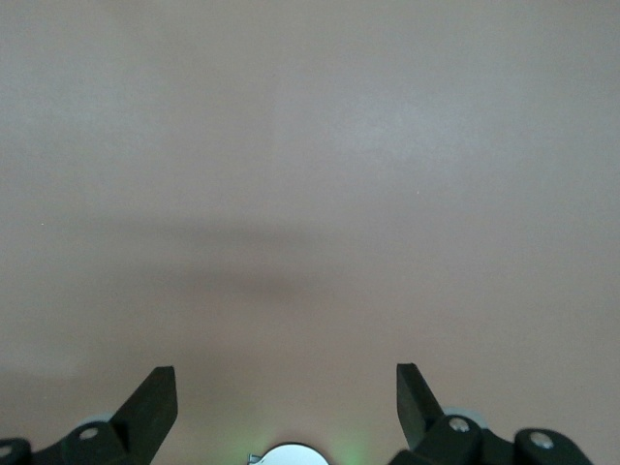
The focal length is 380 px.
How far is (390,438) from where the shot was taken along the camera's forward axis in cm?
70.1

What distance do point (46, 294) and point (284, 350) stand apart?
1.503 ft

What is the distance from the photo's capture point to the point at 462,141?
1.981 ft

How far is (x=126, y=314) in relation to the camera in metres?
0.69

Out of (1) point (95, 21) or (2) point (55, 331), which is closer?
(1) point (95, 21)

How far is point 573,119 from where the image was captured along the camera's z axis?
58.7 centimetres

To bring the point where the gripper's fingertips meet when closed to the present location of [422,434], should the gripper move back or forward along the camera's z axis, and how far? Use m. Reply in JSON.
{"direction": "back", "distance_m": 0.048}

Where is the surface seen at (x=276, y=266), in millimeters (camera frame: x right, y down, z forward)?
(-63, 58, 660)

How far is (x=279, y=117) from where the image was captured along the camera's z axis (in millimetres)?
615

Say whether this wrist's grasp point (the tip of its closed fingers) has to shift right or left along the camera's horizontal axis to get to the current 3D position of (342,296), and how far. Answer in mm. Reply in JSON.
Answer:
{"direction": "right", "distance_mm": 64}

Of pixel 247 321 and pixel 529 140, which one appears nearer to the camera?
pixel 529 140

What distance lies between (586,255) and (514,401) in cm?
28.8

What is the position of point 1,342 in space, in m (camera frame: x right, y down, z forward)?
(-0.601, 0.210, 0.719)

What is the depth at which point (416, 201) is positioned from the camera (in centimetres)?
62.6

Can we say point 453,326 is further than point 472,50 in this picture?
Yes

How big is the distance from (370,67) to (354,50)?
0.04 m

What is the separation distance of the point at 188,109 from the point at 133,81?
0.339 feet

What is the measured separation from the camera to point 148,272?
26.60 inches

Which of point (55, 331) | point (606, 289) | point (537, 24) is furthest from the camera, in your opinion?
point (55, 331)

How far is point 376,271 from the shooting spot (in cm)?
65.1

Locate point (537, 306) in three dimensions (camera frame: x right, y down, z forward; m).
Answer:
(0.387, 0.125, 0.641)

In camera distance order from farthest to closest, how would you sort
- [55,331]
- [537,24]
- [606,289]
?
[55,331]
[606,289]
[537,24]

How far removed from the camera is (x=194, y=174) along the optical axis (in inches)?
25.19

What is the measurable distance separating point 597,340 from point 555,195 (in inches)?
10.59

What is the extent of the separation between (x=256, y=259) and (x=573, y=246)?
1.763 feet

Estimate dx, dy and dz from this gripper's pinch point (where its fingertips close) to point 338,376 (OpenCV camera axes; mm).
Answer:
(59, 202, 524)

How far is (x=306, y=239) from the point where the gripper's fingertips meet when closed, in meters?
0.49
